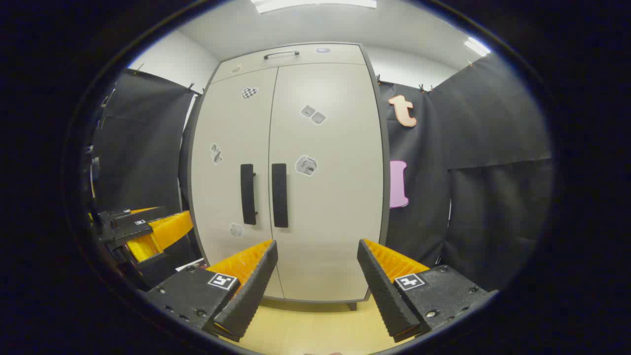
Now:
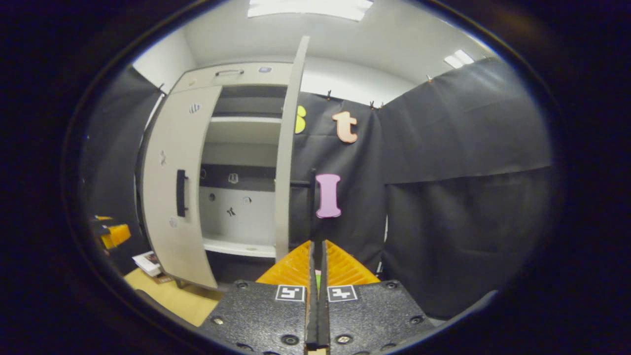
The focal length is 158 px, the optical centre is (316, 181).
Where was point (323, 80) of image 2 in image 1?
hidden
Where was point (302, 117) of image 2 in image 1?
hidden
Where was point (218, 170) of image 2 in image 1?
hidden
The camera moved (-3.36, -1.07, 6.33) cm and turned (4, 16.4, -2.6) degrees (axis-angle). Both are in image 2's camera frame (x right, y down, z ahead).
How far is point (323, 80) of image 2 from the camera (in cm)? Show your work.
In image 1: hidden, so can't triangulate
Depth ≈ 109.0 cm
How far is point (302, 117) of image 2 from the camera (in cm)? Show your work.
In image 1: hidden, so can't triangulate
Depth ≈ 98.4 cm
